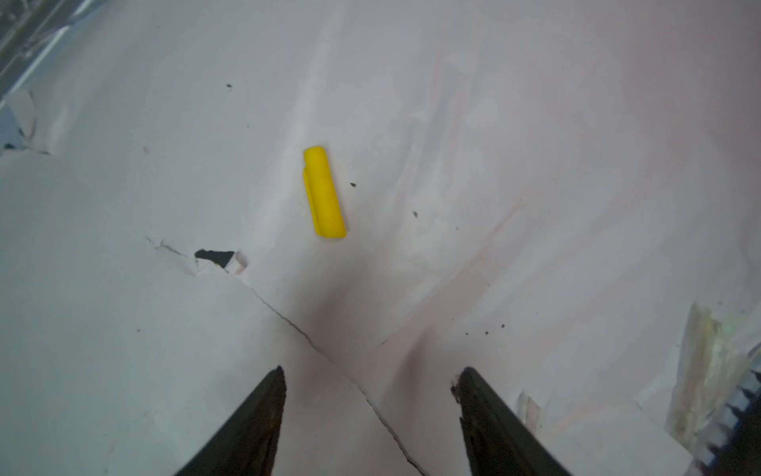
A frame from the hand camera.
> Tell me the gap between the fingertips and the yellow cap.
(A) 4.5 centimeters
(B) 15.2 centimeters
(C) 8.3 centimeters
(C) 8.3 centimeters
